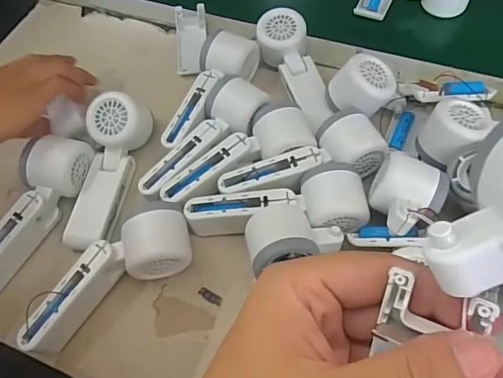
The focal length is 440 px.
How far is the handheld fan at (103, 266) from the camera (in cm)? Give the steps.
Opposite edges: (16, 337), (187, 224)
Actual size ~ 18.4 cm
Apparent size = sqrt((187 - 16)**2 + (337 - 224)**2) = 205 px
Depth = focal length * actual size / apparent size = 440 * 18.4 / 205 = 39.5 cm
